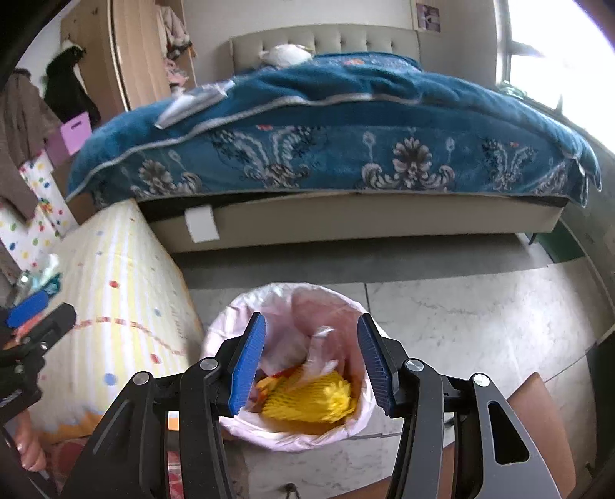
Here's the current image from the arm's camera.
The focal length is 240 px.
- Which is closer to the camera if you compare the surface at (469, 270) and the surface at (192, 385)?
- The surface at (192, 385), I think.
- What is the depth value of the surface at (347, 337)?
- That's 36.5 centimeters.
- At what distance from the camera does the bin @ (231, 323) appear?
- Around 35.4 centimeters.
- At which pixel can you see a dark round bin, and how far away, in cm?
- I don't see a dark round bin.
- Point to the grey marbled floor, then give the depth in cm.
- (461, 307), 60.5 centimeters
